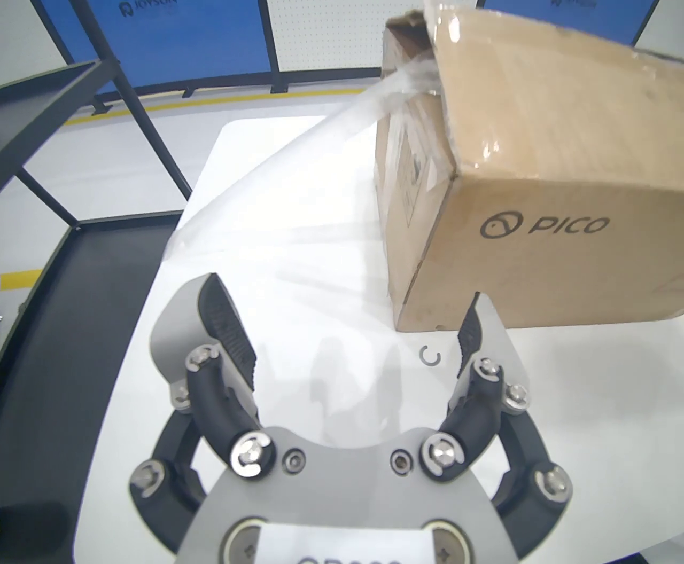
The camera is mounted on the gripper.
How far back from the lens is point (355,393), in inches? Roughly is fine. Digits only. 8
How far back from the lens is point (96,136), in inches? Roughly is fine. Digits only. 65
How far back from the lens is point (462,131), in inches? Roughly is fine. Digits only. 4
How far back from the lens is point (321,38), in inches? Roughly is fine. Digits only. 69
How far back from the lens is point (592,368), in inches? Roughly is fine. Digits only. 8
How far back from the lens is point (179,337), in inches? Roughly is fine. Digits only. 3
